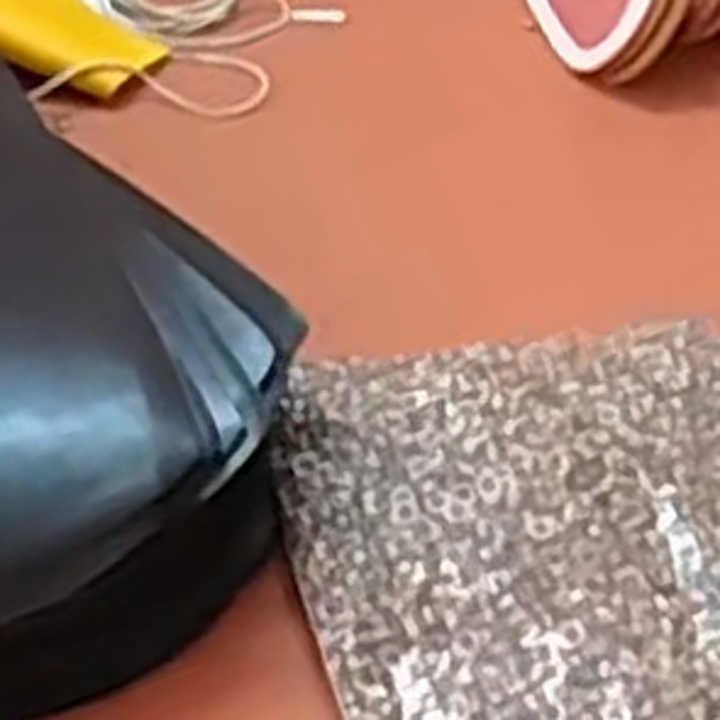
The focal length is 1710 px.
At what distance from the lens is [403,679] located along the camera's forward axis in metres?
0.373

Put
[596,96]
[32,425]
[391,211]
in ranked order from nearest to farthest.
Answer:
[32,425] < [391,211] < [596,96]

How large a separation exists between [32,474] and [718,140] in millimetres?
309

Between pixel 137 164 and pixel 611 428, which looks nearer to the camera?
pixel 611 428

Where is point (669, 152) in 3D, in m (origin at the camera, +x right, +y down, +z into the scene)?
(0.104, -0.069, 0.565)

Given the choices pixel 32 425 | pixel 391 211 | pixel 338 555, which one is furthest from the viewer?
pixel 391 211

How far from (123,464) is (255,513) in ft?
0.223

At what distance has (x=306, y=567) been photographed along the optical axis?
1.298 feet

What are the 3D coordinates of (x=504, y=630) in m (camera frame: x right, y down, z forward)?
(0.032, 0.060, 0.377)

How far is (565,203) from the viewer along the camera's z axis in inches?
21.10

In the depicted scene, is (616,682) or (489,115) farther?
(489,115)

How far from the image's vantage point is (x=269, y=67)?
57.9 centimetres

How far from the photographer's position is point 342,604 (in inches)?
15.21

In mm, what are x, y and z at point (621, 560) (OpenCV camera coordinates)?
(59, 45, 385)

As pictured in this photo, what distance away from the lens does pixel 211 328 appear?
38.3cm

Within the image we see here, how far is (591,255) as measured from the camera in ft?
1.703

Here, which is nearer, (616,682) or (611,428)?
(616,682)

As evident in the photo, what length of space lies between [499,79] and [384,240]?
0.346ft

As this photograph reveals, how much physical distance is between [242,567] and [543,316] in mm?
133

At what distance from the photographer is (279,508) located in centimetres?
41.1

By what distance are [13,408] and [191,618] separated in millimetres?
72

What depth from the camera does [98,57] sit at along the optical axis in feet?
1.851

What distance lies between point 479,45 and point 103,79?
0.134 m
